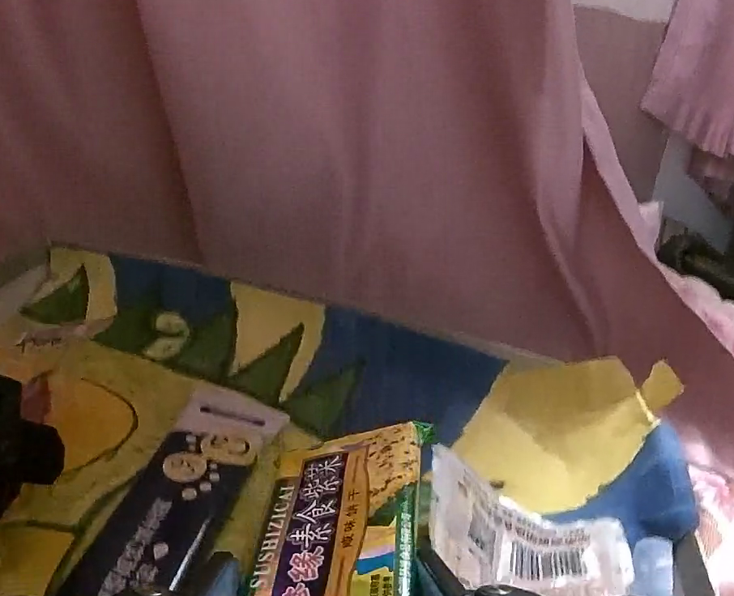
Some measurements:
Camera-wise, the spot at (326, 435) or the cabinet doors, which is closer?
No cabinet doors in this image.
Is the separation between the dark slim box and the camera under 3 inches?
Nope.
